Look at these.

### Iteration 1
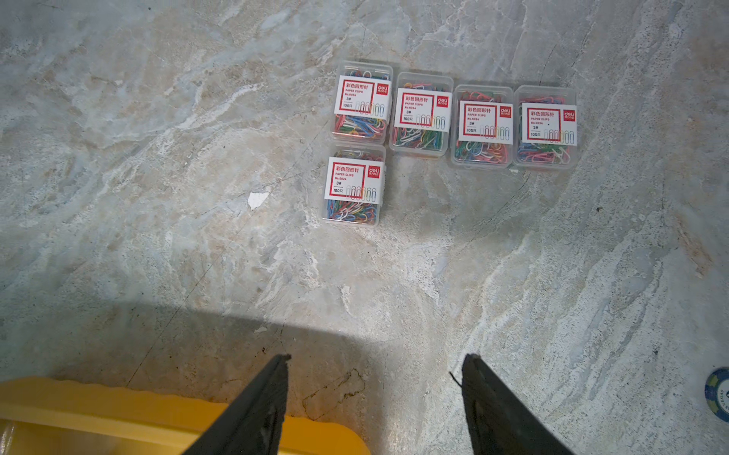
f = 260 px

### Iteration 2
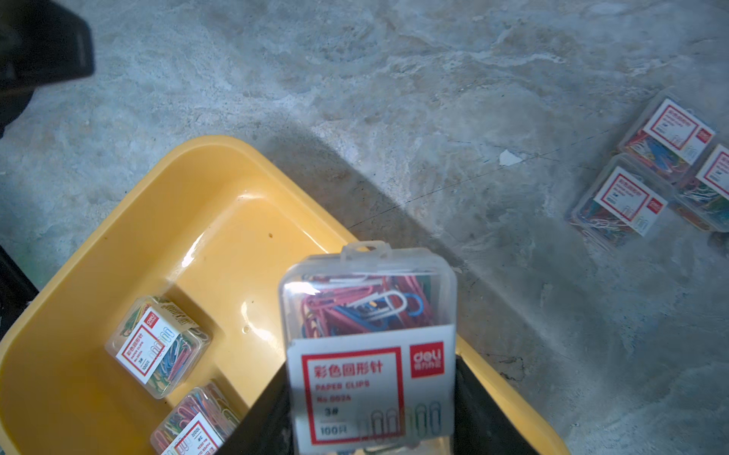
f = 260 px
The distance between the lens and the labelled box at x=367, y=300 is 7.1cm.
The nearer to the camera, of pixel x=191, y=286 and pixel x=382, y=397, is pixel x=382, y=397.
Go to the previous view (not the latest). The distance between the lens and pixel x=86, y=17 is 27.3cm.
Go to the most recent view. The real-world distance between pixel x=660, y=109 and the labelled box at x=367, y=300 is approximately 31.4cm.
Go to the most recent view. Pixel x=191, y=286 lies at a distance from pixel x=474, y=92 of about 32.4cm.
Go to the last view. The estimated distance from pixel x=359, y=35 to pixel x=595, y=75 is 24.0cm.
